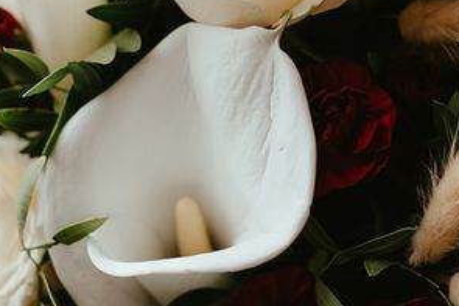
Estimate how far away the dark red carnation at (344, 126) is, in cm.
43.9
